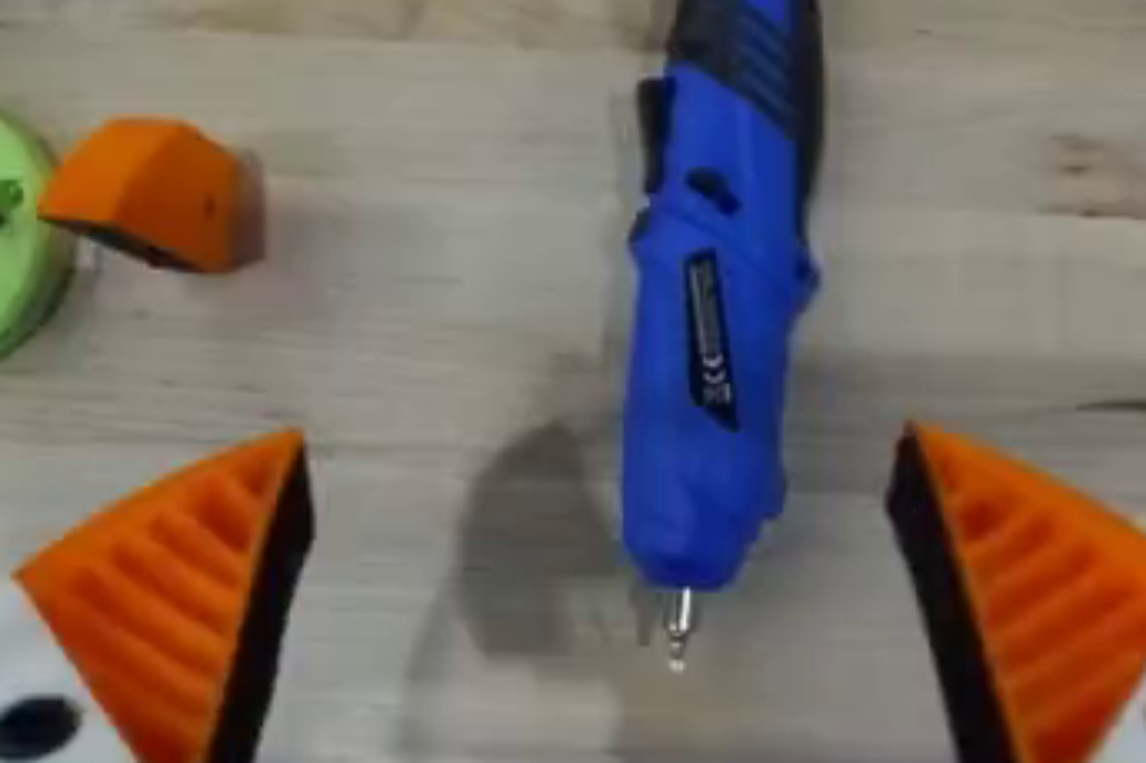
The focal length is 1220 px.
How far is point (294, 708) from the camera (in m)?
0.387
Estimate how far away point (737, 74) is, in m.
0.355
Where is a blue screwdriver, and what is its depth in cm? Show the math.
Location: (727, 114)
Opposite edges: (639, 282), (815, 289)
Size in the image = √((815 - 639)² + (289 - 282)²) = 176 px
Actual size ≈ 5.3 cm
Depth = focal length · actual size / size in the image = 1220 · 5.3 / 176 = 36.7 cm
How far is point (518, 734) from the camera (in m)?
0.384
